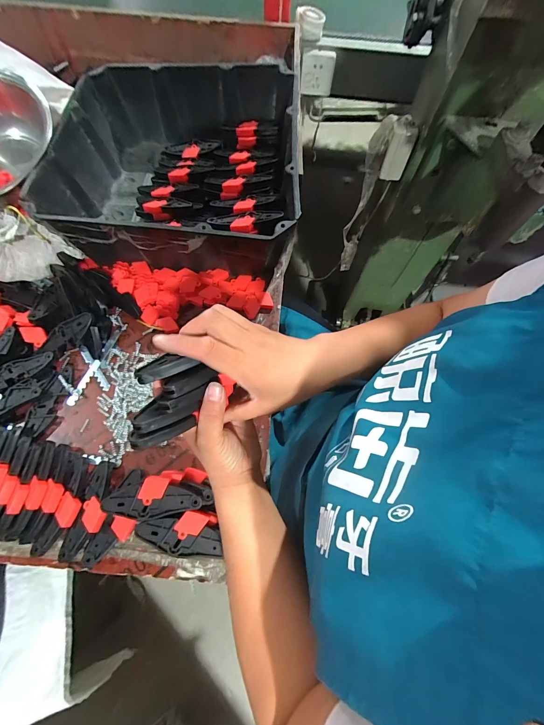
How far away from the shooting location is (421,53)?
754 mm

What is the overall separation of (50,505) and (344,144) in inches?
95.97

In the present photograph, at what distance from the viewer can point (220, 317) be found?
250 mm

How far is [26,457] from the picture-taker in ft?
1.391

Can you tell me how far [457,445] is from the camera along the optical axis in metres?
0.169

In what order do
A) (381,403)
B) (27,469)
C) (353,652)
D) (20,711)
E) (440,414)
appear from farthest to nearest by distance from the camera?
(20,711), (27,469), (381,403), (440,414), (353,652)

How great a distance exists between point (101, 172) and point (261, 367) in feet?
2.309

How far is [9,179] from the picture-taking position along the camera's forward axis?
54.9cm

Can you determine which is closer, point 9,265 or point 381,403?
point 381,403

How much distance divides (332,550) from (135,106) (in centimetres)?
94.3

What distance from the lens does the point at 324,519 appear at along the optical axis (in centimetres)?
19.0

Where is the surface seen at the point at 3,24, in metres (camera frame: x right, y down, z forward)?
(-0.704, -0.887, 0.771)

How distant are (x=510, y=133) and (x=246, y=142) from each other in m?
0.470

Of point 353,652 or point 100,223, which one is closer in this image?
point 353,652

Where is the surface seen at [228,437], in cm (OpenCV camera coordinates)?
(-4.1, 7.1, 27.7)

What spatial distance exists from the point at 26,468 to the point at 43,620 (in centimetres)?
38.9

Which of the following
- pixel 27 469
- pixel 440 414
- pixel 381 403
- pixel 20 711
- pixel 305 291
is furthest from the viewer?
pixel 305 291

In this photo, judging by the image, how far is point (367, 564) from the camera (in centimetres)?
14.9

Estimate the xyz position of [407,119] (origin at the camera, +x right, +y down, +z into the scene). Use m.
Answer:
(0.274, -0.492, 0.594)

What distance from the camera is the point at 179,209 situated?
0.535 m

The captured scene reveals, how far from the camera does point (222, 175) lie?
58.7 centimetres

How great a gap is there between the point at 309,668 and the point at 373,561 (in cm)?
16.2

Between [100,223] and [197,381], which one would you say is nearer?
[197,381]
